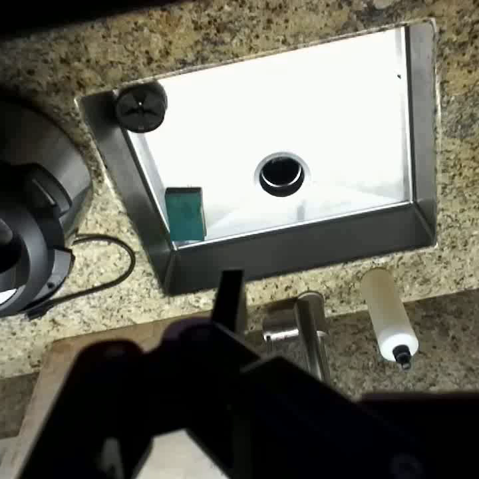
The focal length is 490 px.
How wide does the hand have to open to take the white bottle at pixel (392, 326)? In millimeters, please. Leave out the unit.

61

Let me know the depth of the white bottle at pixel (392, 326). In millimeters, please. Leave out the unit.

825

